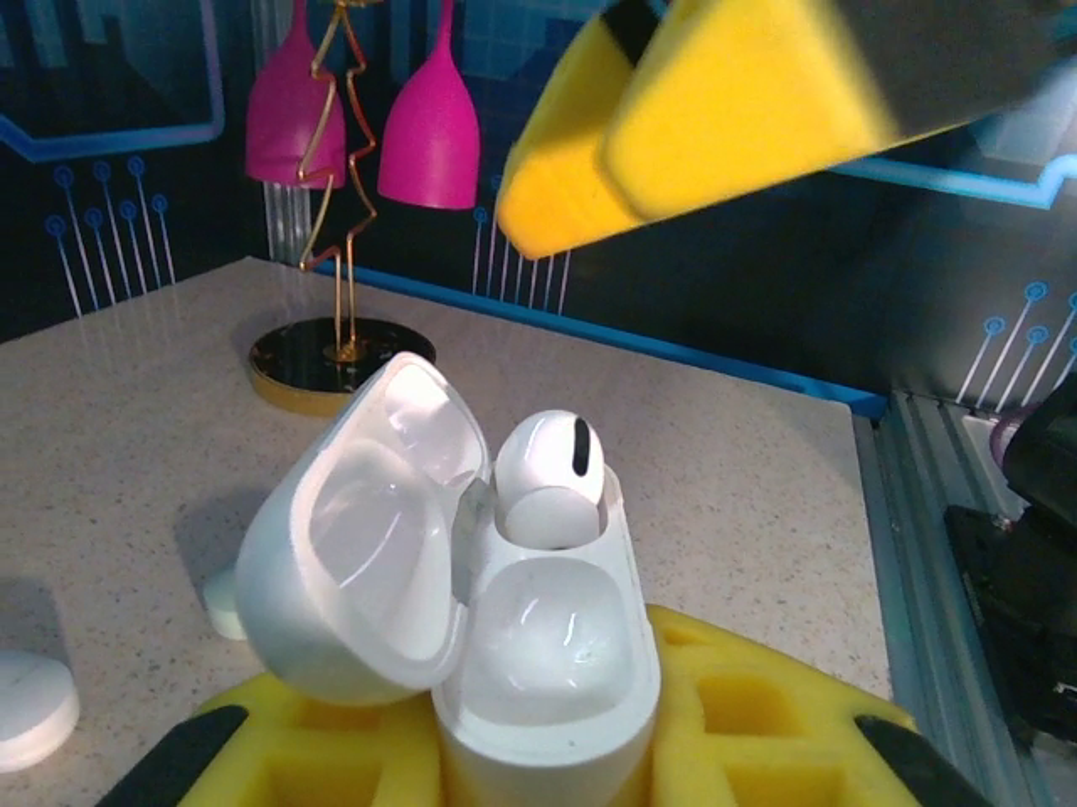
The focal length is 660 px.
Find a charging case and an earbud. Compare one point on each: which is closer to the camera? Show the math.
Charging case: at (382, 587), depth: about 5.8 cm
Earbud: at (551, 463), depth: about 8.4 cm
Compare the depths: 5.8 < 8.4
Closer to the camera: charging case
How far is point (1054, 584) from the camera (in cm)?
35.9
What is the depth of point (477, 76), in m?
0.68
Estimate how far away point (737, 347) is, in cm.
70.9
